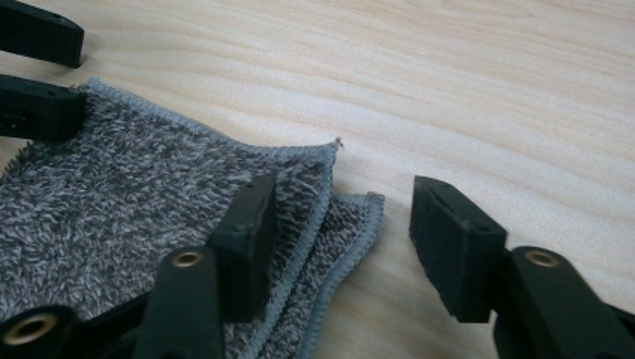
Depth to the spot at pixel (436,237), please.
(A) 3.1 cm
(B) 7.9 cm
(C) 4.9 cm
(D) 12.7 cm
B

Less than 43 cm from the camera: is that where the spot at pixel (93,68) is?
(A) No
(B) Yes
B

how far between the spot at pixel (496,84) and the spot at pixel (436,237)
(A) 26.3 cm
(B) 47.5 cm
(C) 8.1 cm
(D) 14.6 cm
C

